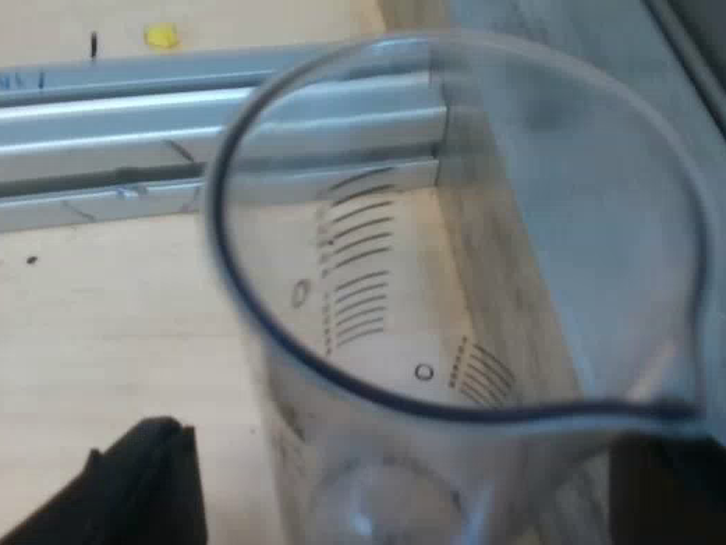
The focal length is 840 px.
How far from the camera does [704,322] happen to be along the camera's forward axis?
0.155 meters

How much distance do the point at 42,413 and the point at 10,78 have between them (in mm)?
83

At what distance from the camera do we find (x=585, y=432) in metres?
0.150

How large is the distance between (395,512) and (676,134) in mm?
101

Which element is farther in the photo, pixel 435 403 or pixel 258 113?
pixel 258 113

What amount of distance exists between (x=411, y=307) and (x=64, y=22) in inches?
5.80

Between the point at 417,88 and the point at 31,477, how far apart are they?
0.129m

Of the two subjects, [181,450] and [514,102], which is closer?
[181,450]

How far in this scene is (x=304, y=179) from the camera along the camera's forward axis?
0.734ft

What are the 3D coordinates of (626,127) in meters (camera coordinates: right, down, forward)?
(0.057, -0.032, 0.184)

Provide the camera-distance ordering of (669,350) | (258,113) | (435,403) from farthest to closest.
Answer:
1. (258,113)
2. (435,403)
3. (669,350)

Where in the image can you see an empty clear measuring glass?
[484, 212]

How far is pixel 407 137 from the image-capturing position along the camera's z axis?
0.725 ft

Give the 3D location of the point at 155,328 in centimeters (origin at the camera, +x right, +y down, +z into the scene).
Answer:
(-5.0, 1.3, 20.5)

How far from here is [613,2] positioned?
21.0cm

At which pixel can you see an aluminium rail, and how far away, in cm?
[66, 142], 20.3 cm

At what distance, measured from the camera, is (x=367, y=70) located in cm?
22.2

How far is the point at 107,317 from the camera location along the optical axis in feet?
0.677

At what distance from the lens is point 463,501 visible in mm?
179
